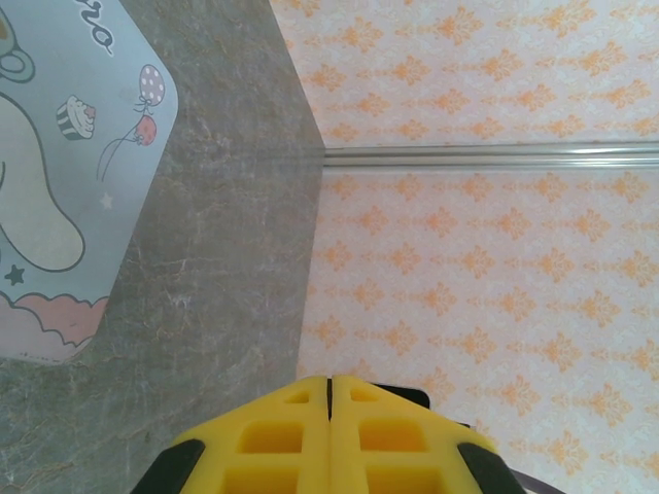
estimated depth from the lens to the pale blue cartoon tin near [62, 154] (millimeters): 130
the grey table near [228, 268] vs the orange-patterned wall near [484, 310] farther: orange-patterned wall
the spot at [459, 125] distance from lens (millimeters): 693
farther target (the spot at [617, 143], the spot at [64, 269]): spot at [617, 143]
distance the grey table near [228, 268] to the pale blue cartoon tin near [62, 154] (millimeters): 281
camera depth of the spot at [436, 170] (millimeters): 768
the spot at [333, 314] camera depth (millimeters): 725
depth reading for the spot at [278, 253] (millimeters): 541
